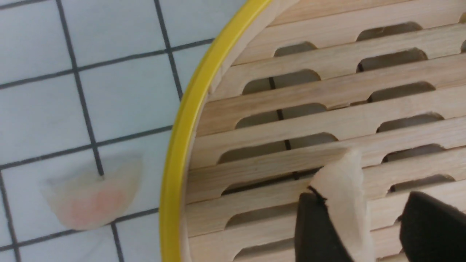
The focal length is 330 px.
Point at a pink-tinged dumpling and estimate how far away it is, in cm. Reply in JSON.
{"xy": [89, 198], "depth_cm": 17.3}
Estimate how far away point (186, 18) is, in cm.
18.6
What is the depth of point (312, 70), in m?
0.155
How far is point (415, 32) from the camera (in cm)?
16.1
